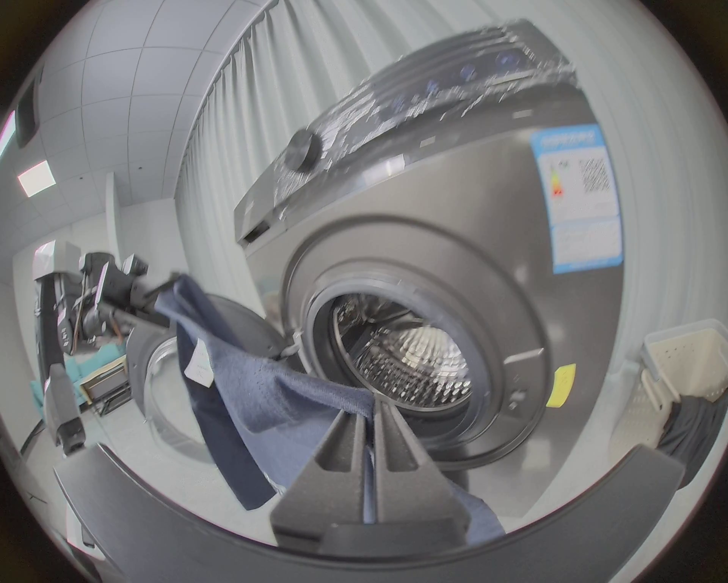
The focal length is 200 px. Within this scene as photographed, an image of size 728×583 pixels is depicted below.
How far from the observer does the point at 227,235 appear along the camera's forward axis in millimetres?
1505

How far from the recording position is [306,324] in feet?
1.150

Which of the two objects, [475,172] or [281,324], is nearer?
[475,172]

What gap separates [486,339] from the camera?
184mm

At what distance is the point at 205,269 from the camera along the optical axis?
2.222 m

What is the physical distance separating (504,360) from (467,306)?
0.074 meters

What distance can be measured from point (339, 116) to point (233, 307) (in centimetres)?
35.8

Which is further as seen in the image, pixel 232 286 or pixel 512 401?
pixel 232 286

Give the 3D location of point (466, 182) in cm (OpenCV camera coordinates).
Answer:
(8.4, -9.0, 14.1)

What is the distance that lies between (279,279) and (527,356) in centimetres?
38.7

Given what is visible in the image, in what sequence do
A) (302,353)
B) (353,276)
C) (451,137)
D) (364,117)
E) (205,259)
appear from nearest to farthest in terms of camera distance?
(451,137)
(364,117)
(353,276)
(302,353)
(205,259)

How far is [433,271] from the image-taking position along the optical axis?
7.77 inches

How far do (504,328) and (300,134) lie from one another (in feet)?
1.053

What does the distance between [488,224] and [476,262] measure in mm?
36

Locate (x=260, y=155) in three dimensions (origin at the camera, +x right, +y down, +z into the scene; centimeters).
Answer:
(-64.2, -82.9, 97.2)

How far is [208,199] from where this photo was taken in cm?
161.1

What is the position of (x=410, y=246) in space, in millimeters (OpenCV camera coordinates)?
(46, -46, 201)

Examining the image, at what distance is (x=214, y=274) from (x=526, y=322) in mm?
2753

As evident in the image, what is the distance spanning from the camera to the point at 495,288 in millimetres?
163

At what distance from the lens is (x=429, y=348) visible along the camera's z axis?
554 millimetres

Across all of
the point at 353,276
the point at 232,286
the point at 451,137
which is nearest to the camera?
the point at 451,137

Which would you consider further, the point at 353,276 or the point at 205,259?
the point at 205,259

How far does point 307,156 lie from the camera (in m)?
0.197
